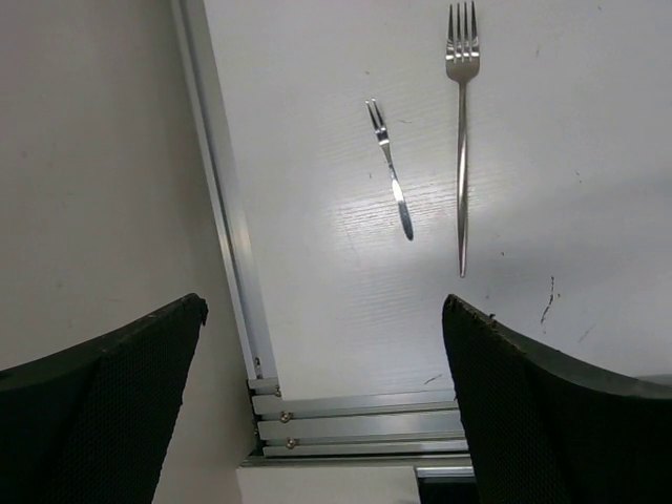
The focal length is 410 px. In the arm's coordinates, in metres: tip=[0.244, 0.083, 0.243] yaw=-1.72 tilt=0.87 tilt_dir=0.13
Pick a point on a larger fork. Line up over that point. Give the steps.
Larger fork: pixel (461, 137)
Going straight down, the gripper lands at: (410, 262)
Gap right in the image ≈ 0.042 m
Gap up in the image ≈ 0.108 m
Image right, in the arm's axes = (cos(yaw), sin(yaw)) = (cos(-1.72), sin(-1.72)) = (-0.149, -0.989)
Image up, in the arm's axes = (-sin(yaw), cos(yaw)) = (0.989, -0.149)
Move = gap right × image right + gap up × image up = 0.042 × (-0.149, -0.989) + 0.108 × (0.989, -0.149) = (0.101, -0.058) m
New position = tip + move = (0.244, 0.083) + (0.101, -0.058) = (0.345, 0.025) m
Distance to move = √(0.101² + (-0.058)²) = 0.116 m
Already lined up (within 0.02 m)? 0.116 ≥ 0.02, so no
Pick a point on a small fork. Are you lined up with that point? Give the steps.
Small fork: pixel (402, 208)
Going straight down, the gripper lands at: (410, 262)
Gap right in the image ≈ -0.007 m
Gap up in the image ≈ 0.048 m
Image right, in the arm's axes = (cos(yaw), sin(yaw)) = (cos(-1.72), sin(-1.72)) = (-0.149, -0.989)
Image up, in the arm's axes = (-sin(yaw), cos(yaw)) = (0.989, -0.149)
Move = gap right × image right + gap up × image up = -0.007 × (-0.149, -0.989) + 0.048 × (0.989, -0.149) = (0.049, 0.000) m
New position = tip + move = (0.244, 0.083) + (0.049, 0.000) = (0.293, 0.083) m
Distance to move = √(0.049² + 0.000²) = 0.049 m
Lined up (within 0.02 m)? 0.049 ≥ 0.02, so no
